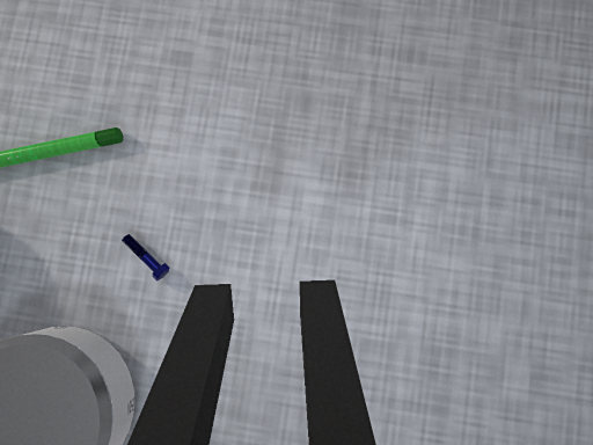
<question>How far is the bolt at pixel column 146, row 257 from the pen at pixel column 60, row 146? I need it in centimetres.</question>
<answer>It's about 8.5 centimetres.</answer>
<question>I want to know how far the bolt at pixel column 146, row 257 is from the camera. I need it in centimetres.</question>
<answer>The camera is 22.4 centimetres from the bolt at pixel column 146, row 257.</answer>
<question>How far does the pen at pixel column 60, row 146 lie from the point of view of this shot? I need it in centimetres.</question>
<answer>Estimated at 23.0 centimetres.</answer>
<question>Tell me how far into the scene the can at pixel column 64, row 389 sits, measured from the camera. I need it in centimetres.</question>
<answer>It's 19.0 centimetres away.</answer>
